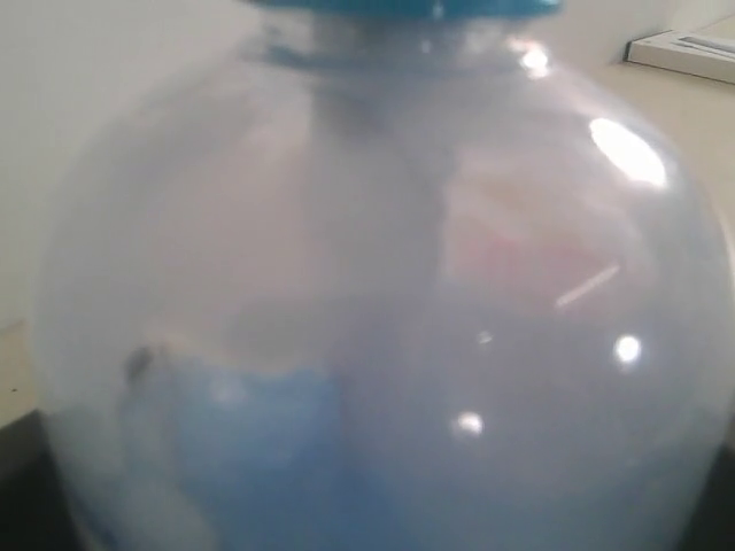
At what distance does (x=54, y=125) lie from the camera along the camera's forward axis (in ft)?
0.991

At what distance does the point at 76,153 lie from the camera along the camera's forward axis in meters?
0.315

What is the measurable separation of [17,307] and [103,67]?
14.3 centimetres

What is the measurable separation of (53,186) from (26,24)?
0.083 metres

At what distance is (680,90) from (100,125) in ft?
2.143

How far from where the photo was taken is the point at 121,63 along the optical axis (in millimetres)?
315

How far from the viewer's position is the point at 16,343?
0.310 meters

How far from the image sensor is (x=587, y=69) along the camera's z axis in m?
0.733

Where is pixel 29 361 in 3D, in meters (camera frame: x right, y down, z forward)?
(-0.176, 0.058, 0.300)

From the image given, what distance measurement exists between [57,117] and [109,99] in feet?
0.095

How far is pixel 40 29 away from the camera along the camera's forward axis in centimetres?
28.1

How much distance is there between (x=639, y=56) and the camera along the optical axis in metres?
0.789

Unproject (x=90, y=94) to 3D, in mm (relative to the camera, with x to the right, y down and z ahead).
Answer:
(-149, -84, 309)

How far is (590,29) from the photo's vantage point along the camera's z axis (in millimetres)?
688

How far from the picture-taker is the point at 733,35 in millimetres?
910

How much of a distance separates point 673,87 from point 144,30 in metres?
0.629

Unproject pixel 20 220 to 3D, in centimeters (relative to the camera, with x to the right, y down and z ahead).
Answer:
(-18.6, -1.6, 30.7)

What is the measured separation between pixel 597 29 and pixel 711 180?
31.1 cm
